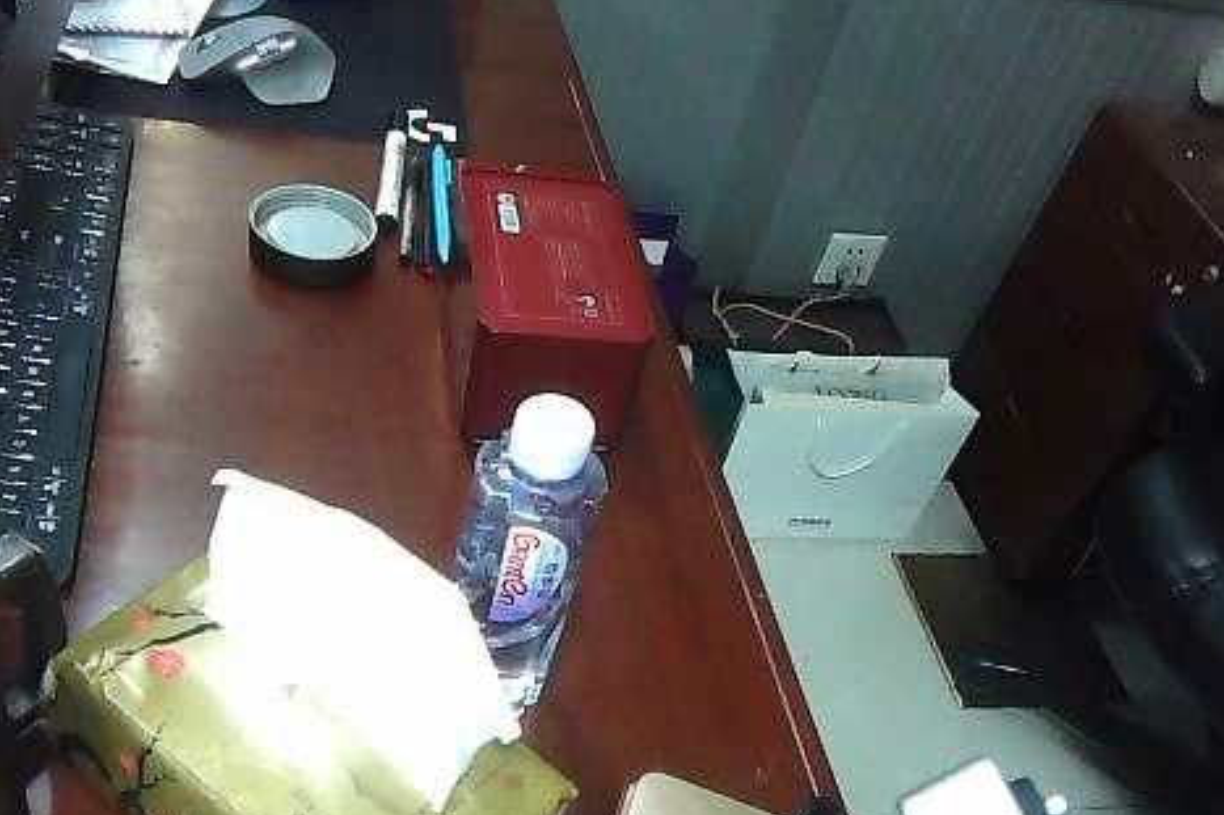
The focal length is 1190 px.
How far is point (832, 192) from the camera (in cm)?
161.0
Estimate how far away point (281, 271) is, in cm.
77.3
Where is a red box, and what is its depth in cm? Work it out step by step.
Position in the image: (567, 307)
Edge pixels: (476, 304), (655, 302)
Size in pixels = √((655 − 476)² + (304 − 302)²) = 179 px
True size ≈ 10.5 cm
Distance = focal length × true size ÷ size in pixels = 1190 × 10.5 ÷ 179 = 69.8 cm
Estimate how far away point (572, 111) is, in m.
1.010
